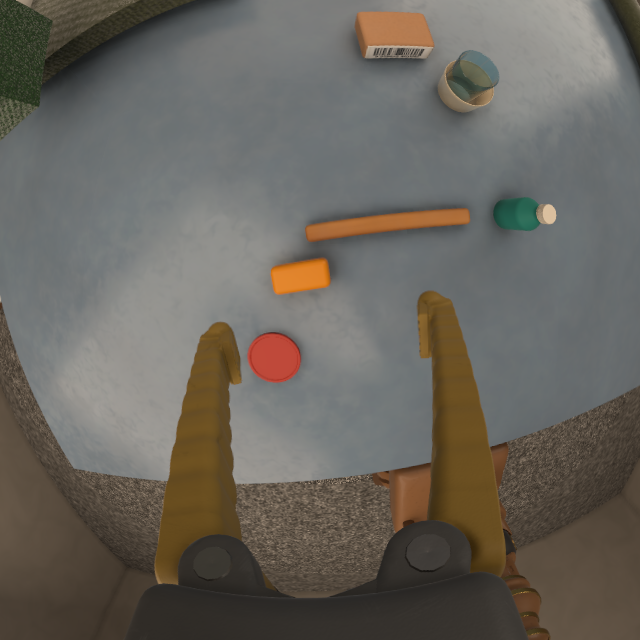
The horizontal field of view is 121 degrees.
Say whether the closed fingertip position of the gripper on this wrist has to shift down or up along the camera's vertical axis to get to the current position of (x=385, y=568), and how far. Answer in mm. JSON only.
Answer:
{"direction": "down", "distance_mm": 40}

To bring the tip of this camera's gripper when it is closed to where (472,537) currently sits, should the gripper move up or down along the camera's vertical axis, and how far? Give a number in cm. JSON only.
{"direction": "down", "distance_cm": 3.9}

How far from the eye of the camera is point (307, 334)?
1.863 feet

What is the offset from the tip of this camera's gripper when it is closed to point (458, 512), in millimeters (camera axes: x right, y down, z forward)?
(27, 37, -178)

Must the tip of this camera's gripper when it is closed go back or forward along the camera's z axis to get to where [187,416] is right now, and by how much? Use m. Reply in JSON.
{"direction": "back", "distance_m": 0.118}

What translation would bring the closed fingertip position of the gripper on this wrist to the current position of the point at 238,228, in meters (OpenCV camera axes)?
(-0.150, -0.171, 0.277)

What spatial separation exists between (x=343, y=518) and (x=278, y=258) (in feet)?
6.28

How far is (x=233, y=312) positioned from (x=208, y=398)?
1.462 ft

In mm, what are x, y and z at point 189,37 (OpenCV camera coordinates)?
(-267, -577, 384)

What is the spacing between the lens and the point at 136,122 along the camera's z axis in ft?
1.45

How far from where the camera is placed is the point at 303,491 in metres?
1.66

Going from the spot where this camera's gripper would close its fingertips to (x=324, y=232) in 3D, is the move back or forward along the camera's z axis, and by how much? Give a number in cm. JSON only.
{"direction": "forward", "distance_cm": 25.8}

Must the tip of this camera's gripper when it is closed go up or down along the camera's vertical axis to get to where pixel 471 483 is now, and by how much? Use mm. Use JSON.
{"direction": "down", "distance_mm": 34}

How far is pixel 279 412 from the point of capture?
0.62 m

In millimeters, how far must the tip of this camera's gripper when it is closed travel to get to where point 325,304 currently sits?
319

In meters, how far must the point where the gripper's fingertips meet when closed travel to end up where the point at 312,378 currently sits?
0.38

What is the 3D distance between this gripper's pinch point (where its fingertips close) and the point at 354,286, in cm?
31.9

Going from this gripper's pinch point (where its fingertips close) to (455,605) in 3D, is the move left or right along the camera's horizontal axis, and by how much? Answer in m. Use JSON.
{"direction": "right", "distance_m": 0.016}

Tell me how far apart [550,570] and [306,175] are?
375.8 centimetres

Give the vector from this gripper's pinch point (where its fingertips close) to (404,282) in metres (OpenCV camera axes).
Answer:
(0.150, -0.077, 0.303)
